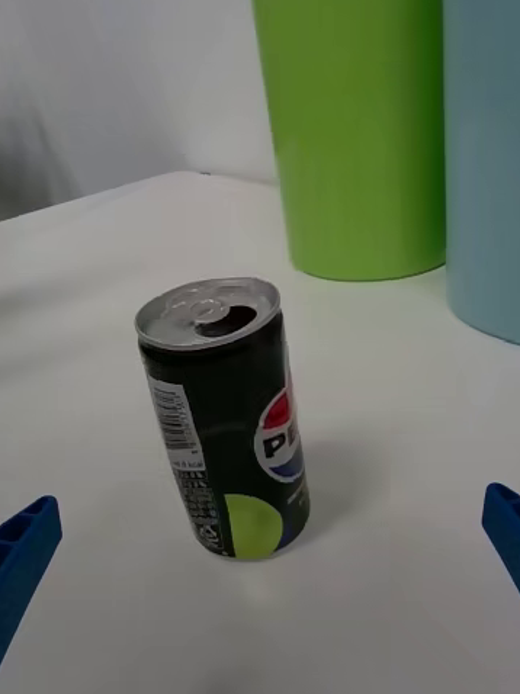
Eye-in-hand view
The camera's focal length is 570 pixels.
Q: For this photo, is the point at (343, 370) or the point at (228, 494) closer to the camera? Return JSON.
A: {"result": "point at (228, 494)"}
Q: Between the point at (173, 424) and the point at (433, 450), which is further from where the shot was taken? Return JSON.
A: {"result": "point at (433, 450)"}
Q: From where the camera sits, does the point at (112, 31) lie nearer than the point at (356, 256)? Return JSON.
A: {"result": false}
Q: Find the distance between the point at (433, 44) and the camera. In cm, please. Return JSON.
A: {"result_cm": 36.5}
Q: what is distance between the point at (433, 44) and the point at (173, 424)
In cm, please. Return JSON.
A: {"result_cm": 31.2}
